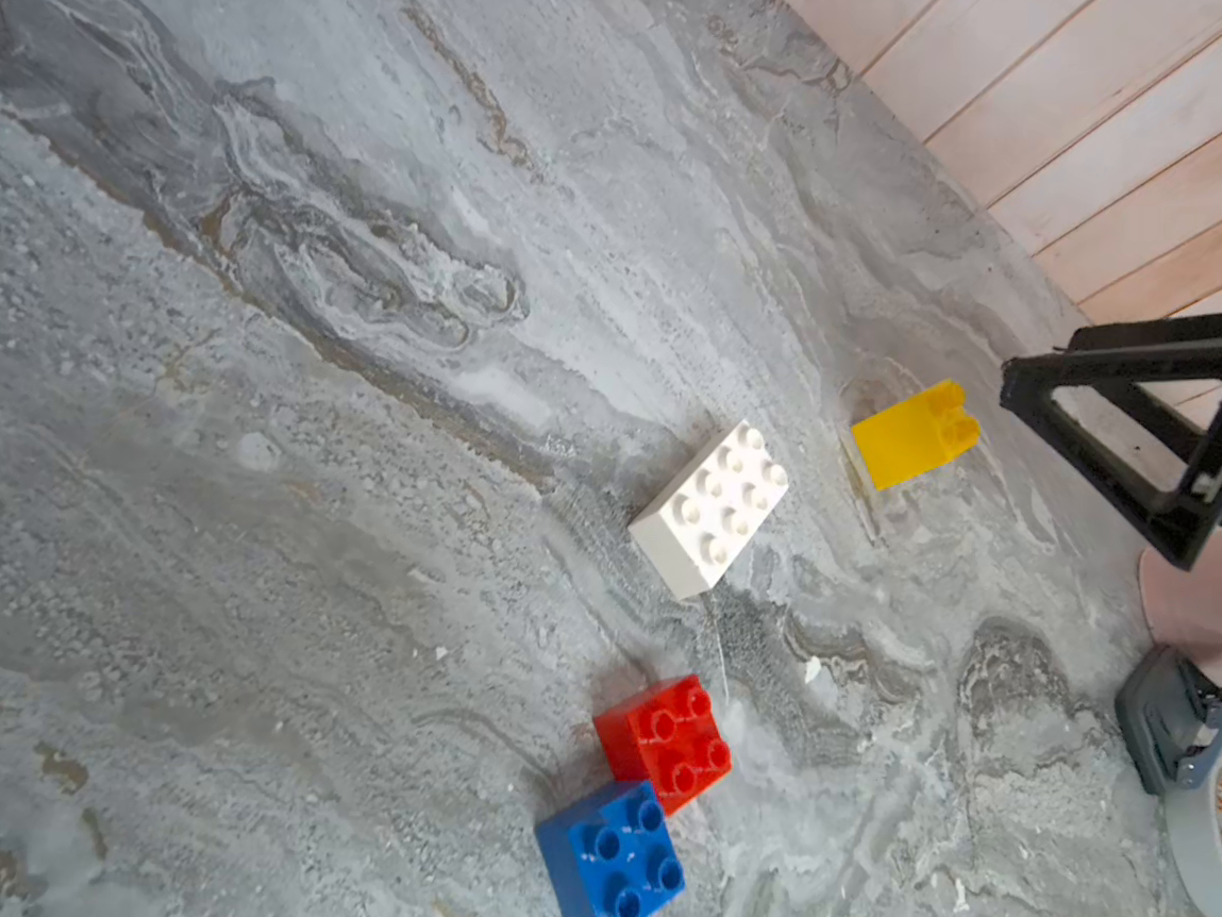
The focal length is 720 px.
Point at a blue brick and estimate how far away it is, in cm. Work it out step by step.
Position in the image: (608, 861)
Endpoints: (552, 885), (673, 844)
Apparent size = √((673 - 552)² + (885 - 844)²) = 128 px
True size ≈ 3.6 cm
Distance from the camera = focal length · true size / apparent size = 720 · 3.6 / 128 = 20.2 cm
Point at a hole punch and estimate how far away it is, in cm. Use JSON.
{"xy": [1179, 720], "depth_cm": 42.8}
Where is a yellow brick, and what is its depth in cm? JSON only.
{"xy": [914, 438], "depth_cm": 31.7}
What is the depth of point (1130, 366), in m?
0.245
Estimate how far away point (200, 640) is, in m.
0.171
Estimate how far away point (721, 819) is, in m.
0.245
